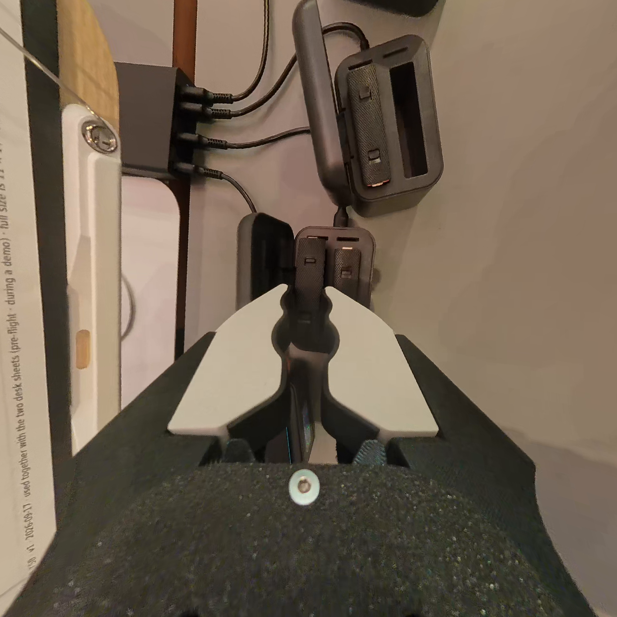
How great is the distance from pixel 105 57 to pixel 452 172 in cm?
20.1

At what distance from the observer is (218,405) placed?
0.222ft

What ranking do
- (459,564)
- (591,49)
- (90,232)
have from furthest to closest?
(591,49), (90,232), (459,564)

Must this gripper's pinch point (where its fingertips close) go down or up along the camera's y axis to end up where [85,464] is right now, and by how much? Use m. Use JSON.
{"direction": "down", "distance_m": 0.043}

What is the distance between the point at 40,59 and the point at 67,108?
0.015m

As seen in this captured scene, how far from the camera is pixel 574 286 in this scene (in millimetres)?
172

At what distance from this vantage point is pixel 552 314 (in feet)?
0.581

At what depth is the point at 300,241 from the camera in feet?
0.461

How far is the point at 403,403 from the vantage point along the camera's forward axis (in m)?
0.070

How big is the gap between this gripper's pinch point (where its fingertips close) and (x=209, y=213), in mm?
127

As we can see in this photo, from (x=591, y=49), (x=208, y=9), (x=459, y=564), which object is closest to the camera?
(x=459, y=564)

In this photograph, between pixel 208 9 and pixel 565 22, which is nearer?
pixel 565 22

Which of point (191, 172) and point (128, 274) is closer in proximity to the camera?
point (191, 172)

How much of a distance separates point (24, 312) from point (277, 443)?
0.144m

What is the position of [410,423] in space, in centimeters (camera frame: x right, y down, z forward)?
(2.6, 2.9, 6.5)

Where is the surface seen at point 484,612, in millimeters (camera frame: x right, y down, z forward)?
(25, 43, 36)

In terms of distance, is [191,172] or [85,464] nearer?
[85,464]

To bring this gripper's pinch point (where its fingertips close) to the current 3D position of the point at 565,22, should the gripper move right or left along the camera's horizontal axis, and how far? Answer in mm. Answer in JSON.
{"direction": "right", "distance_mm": 156}

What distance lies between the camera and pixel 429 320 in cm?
19.3

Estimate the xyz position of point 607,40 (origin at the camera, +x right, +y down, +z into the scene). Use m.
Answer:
(0.177, -0.159, 0.153)

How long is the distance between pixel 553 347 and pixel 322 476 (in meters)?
0.211

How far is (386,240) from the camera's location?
0.628ft

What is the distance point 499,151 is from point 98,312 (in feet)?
0.817

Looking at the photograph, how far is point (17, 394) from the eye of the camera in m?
0.109

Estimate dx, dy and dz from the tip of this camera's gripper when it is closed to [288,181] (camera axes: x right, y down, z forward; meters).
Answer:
(-0.014, -0.088, 0.055)

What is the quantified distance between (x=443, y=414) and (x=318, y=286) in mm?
90

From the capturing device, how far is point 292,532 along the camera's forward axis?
0.043 meters
